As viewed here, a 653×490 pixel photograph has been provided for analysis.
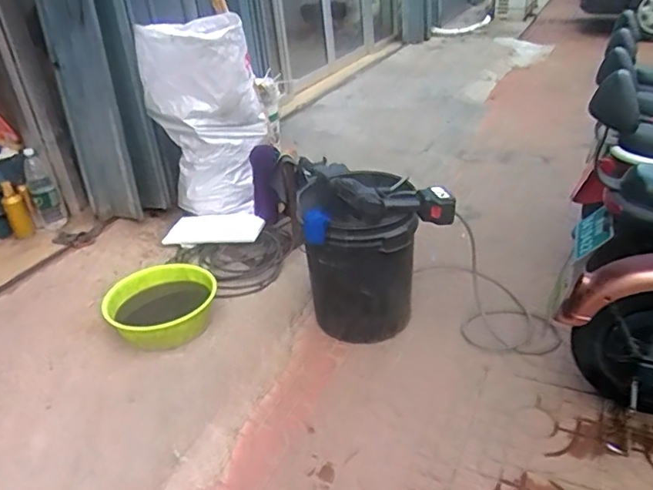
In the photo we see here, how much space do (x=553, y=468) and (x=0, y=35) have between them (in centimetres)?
224.2

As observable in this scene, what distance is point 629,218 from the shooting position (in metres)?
1.113

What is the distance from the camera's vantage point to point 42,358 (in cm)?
163.5

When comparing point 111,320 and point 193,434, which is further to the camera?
point 111,320

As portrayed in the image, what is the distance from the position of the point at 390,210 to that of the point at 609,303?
58.1 cm

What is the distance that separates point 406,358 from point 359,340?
0.154 metres

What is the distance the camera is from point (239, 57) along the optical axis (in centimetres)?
192.0

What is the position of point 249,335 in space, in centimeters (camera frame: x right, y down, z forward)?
(-23.3, 27.3, 169.5)

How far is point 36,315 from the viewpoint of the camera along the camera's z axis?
1.761 metres

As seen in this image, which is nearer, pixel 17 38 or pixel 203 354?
pixel 203 354

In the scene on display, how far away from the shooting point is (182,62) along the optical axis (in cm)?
184.2

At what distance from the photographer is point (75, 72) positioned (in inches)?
80.53

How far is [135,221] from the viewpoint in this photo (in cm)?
220.5

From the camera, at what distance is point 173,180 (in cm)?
225.1

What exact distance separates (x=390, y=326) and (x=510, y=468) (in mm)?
530

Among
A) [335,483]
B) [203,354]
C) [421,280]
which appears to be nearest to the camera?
[335,483]

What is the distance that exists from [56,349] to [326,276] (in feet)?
2.705

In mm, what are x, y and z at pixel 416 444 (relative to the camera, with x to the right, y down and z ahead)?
(219, 484, 1348)

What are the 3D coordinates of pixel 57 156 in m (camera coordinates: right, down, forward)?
(-1.044, -0.342, 2.208)

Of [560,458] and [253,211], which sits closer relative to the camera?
[560,458]

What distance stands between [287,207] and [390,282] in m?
0.621

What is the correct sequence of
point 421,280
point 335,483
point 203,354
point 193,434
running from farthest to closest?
point 421,280 → point 203,354 → point 193,434 → point 335,483

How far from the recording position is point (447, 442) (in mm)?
1352
